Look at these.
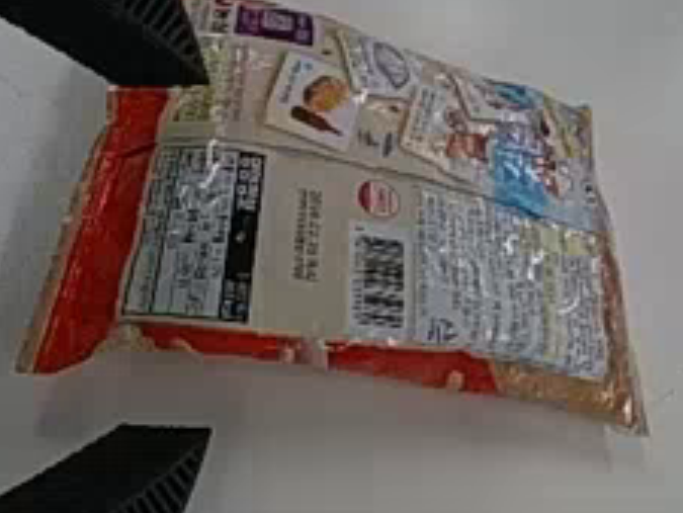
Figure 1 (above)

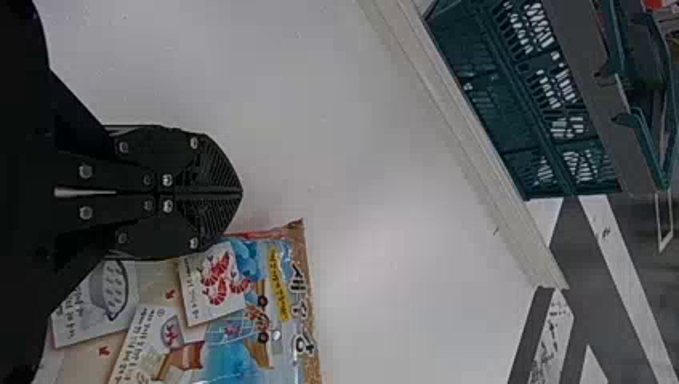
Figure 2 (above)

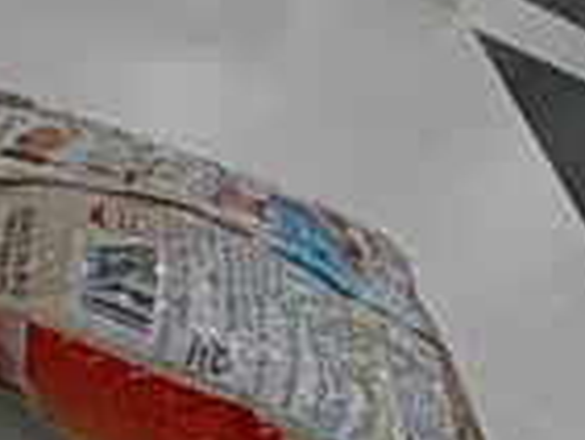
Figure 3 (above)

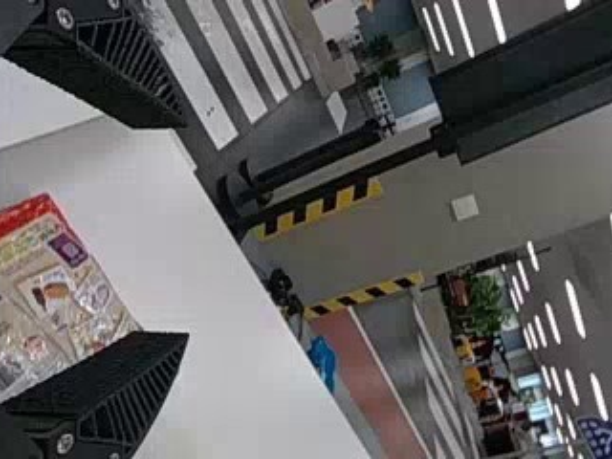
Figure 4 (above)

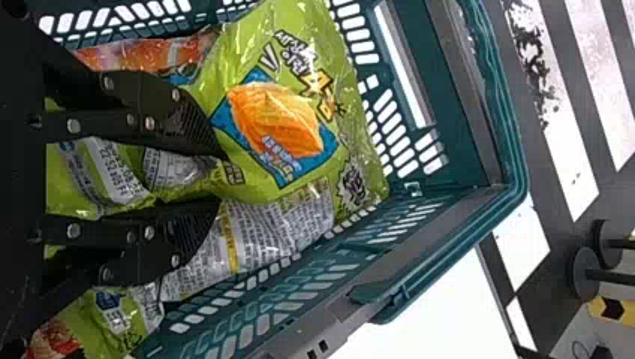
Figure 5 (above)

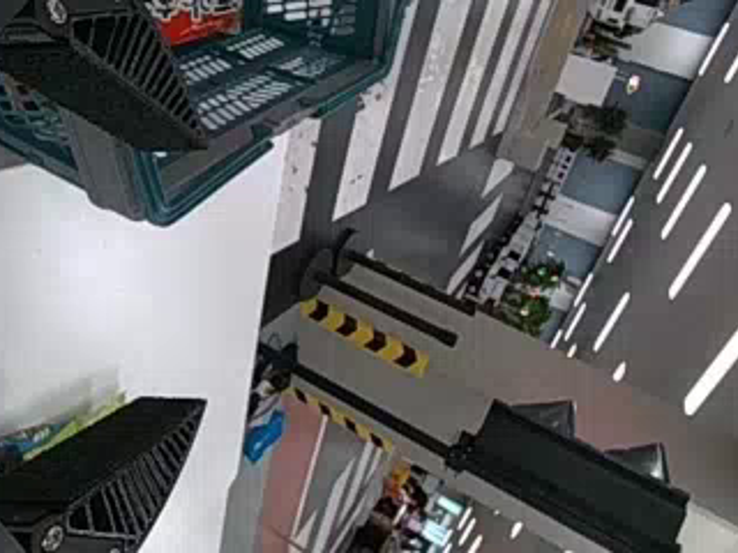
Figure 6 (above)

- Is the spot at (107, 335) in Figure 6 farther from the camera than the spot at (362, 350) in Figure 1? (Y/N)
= Y
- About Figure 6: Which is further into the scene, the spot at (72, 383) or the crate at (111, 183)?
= spot at (72, 383)
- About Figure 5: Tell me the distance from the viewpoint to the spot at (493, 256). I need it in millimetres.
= 1592
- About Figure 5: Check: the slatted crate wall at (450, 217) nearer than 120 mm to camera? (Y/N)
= N
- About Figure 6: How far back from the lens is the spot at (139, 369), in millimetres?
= 598
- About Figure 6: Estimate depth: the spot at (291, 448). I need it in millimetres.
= 4010
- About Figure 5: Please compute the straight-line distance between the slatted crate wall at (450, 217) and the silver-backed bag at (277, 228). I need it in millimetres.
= 108
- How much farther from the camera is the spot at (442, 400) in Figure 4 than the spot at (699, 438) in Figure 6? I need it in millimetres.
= 3692
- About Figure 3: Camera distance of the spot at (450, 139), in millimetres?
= 570
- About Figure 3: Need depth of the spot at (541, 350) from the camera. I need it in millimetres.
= 449
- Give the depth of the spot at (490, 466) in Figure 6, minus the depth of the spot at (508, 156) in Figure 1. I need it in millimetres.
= 1531
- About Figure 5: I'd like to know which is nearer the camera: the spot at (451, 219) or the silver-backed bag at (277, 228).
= spot at (451, 219)
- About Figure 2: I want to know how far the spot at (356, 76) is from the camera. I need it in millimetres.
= 321
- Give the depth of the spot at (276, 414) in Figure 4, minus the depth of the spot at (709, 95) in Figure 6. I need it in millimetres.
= -9068
